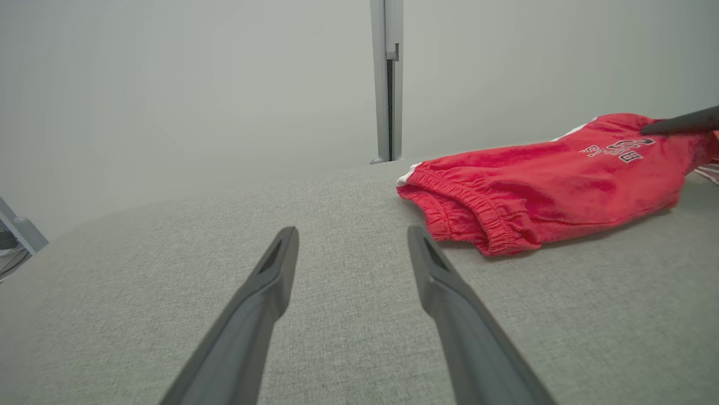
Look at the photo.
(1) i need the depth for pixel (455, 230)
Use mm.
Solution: 229 millimetres.
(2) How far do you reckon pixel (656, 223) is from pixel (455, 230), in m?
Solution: 0.187 metres.
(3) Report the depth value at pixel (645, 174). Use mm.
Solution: 256 millimetres.
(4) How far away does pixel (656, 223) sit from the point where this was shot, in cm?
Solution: 23.4 centimetres.
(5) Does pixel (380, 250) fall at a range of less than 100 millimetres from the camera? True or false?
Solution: False.
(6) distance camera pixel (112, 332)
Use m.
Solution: 0.198 metres.
